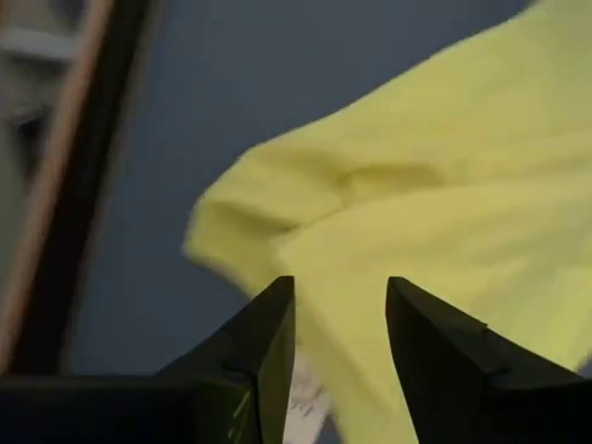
The surface at (126, 183) sits 250 millimetres from the camera.
Of the two, the surface at (38, 374) and the surface at (469, 397), the farther is the surface at (38, 374).
The estimated depth of the surface at (284, 106) from the camera is 262 millimetres.
The camera's distance to the surface at (53, 359) comes out to 225 millimetres.
From where the picture was taken, the surface at (222, 253) is about 240 millimetres away.
The segment joining the surface at (469, 397) and the surface at (53, 359) has a length of 235 millimetres.
In this image, the depth of the surface at (570, 138) is roughly 254 millimetres.
The surface at (284, 106) and the surface at (38, 374) are 210 millimetres apart.
